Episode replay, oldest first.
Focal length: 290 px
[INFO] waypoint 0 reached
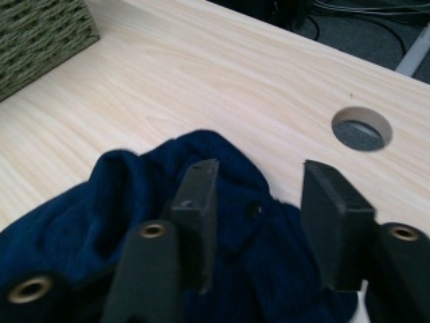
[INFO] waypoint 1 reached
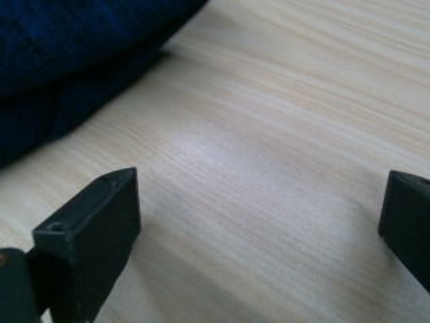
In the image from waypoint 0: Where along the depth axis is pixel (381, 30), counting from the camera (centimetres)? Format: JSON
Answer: {"value_cm": 138.4}
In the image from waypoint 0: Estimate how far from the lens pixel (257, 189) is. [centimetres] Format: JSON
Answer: {"value_cm": 21.1}
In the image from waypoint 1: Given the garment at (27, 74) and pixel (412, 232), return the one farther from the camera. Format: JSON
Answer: {"value": "garment at (27, 74)"}
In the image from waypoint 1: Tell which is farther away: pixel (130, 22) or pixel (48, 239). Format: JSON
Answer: {"value": "pixel (130, 22)"}
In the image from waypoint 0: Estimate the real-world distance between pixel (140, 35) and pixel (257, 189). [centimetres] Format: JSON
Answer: {"value_cm": 24.1}
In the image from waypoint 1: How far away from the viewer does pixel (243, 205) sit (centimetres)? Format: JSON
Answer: {"value_cm": 10.6}
